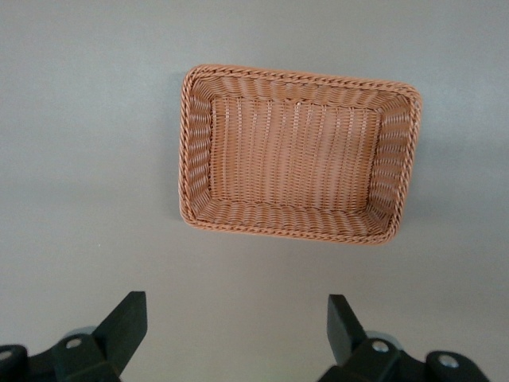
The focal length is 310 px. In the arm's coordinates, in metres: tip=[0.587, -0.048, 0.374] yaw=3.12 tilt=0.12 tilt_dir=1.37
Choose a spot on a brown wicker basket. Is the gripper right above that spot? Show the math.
Brown wicker basket: pixel (303, 155)
Where the gripper would land: (255, 186)
Gap right in the picture ≈ 0.081 m
Gap up in the picture ≈ 0.051 m
Picture right, in the arm's axes = (cos(yaw), sin(yaw)) = (cos(3.12), sin(3.12)) = (-1.000, 0.022)
Picture up, in the arm's axes = (-sin(yaw), cos(yaw)) = (-0.022, -1.000)
Move = gap right × picture right + gap up × picture up = 0.081 × (-1.000, 0.022) + 0.051 × (-0.022, -1.000) = (-0.082, -0.049) m
Goal = tip + move = (0.587, -0.048) + (-0.082, -0.049) = (0.505, -0.097) m
Distance to move = √((-0.082)² + (-0.049)²) = 0.096 m
Lined up (within 0.02 m)? 0.096 ≥ 0.02, so no
